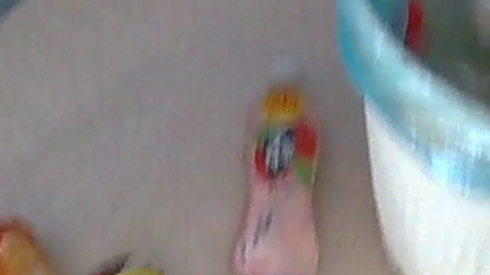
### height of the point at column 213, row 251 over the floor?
Its height is 0.000m.

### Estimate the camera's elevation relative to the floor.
It's 0.553m up.

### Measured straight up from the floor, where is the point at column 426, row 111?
It's 0.285m up.

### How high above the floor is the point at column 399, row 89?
It's 0.285m up.

